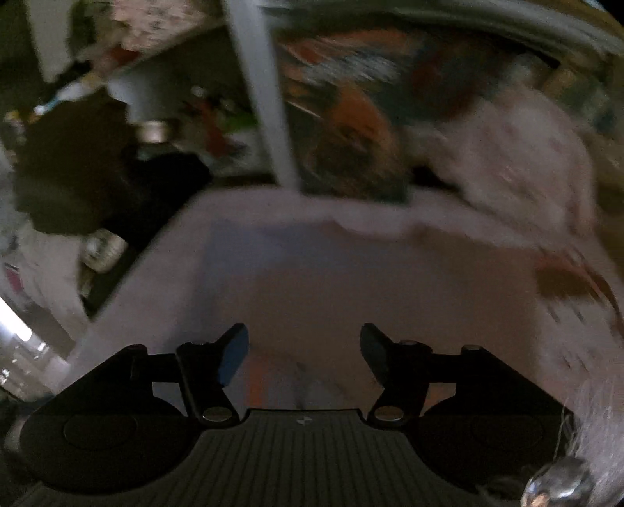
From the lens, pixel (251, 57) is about 332 mm away.
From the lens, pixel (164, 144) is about 537 mm away.
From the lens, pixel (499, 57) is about 275 mm away.
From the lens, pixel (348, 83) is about 312 mm away.
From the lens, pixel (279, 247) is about 347 mm away.
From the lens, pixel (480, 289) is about 235 mm away.
